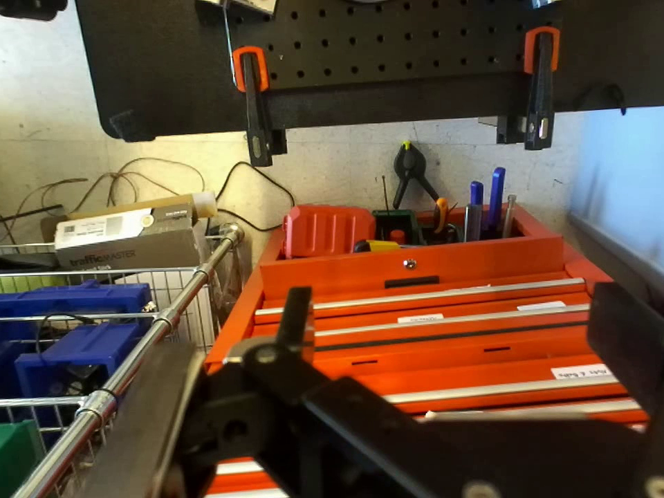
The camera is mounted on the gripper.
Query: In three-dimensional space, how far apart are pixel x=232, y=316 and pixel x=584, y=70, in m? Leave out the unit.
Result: 0.644
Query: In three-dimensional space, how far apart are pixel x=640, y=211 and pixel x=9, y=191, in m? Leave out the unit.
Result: 1.574
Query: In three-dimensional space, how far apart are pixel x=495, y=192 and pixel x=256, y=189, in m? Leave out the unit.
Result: 0.631
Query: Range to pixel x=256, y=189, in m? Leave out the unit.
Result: 1.397
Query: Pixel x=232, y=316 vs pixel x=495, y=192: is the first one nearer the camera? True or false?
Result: True
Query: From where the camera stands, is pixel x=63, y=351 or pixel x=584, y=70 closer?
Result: pixel x=584, y=70
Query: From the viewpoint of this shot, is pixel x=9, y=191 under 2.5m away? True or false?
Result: True
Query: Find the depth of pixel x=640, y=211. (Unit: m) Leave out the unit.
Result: 1.075
